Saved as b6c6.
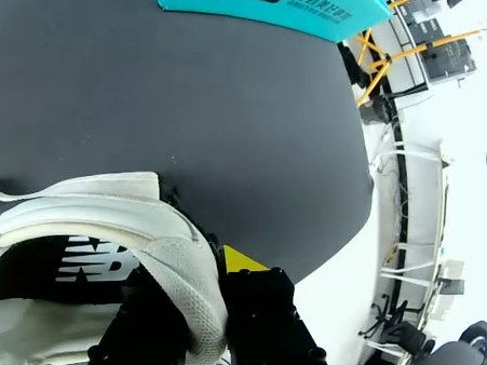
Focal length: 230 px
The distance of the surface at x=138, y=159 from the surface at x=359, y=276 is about 92.8 inches.
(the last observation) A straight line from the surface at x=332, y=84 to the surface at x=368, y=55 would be 104.1 inches long.
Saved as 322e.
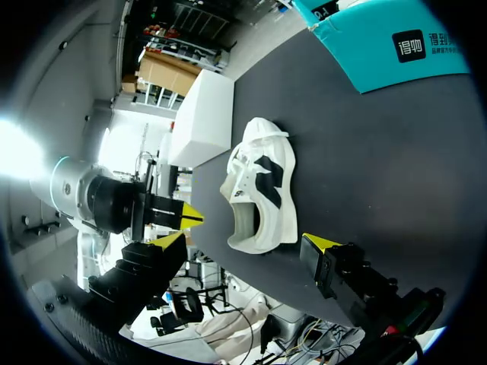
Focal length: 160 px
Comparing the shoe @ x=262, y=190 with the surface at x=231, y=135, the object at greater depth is the surface at x=231, y=135.
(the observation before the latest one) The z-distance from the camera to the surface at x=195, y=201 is 9.3 inches.
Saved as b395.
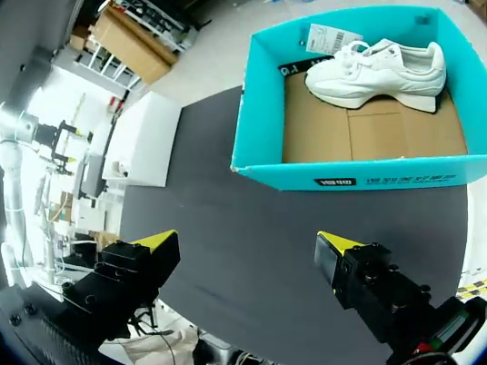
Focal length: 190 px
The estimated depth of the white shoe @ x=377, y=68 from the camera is 8.1 inches.
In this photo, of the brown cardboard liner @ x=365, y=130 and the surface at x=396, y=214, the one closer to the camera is the surface at x=396, y=214.
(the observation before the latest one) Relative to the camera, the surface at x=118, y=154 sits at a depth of 137.6 inches.
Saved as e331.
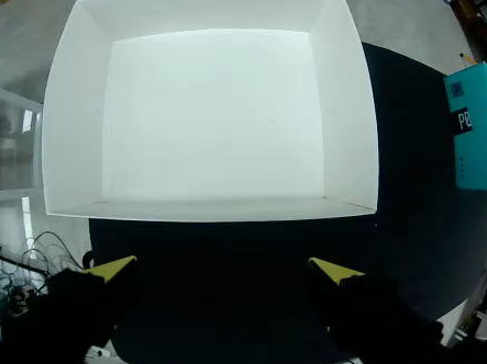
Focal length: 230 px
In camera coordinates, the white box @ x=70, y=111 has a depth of 9.5 inches.
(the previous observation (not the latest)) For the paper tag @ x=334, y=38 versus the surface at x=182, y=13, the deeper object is the surface at x=182, y=13.
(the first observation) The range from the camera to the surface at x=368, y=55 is 85.9 inches.
